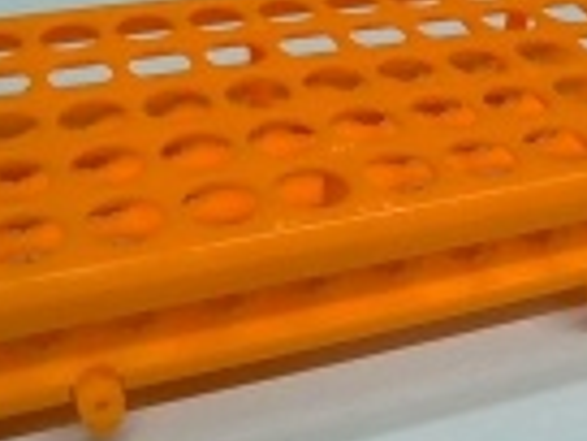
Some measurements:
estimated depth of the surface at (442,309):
24.0 cm
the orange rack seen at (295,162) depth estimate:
23.2 cm
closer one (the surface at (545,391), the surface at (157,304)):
the surface at (157,304)
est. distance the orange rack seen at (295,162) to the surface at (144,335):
5.5 cm
